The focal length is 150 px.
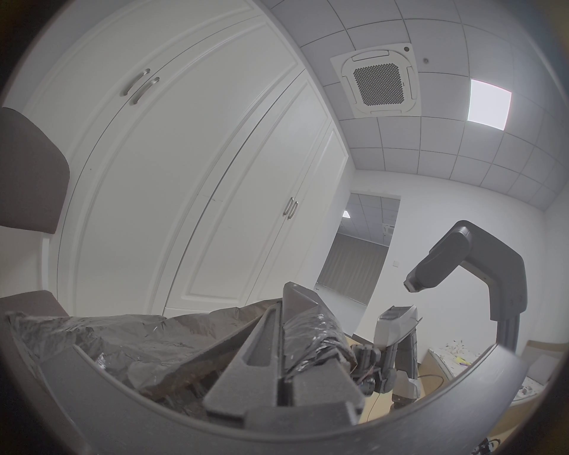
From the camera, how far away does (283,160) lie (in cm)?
70.0

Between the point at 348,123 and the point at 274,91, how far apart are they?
1939 mm

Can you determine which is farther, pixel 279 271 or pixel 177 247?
pixel 279 271

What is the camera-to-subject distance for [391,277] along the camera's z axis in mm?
1859

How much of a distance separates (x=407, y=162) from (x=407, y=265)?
1.608 meters

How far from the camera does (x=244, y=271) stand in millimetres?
695

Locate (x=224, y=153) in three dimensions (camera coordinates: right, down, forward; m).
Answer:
(-0.211, -0.265, 0.492)

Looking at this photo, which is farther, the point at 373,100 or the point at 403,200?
the point at 403,200

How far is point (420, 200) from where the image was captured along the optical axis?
1.891 meters

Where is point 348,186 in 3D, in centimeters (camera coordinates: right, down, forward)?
(120.6, -78.0, 268.7)

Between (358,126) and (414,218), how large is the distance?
5.299ft

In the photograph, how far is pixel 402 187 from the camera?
2131 millimetres

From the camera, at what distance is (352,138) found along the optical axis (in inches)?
84.10

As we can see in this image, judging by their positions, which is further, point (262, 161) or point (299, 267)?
point (299, 267)

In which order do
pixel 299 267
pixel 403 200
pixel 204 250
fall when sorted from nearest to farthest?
1. pixel 204 250
2. pixel 299 267
3. pixel 403 200

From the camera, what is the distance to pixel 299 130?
0.725 meters

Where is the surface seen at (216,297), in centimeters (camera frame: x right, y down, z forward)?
(-29.4, 30.6, 60.8)

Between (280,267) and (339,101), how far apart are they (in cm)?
222.0

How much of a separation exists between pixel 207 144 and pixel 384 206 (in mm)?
3951

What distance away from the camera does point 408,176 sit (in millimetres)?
2104

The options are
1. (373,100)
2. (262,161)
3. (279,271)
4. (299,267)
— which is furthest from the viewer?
(373,100)

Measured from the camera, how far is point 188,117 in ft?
1.204

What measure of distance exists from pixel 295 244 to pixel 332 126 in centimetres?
85.9
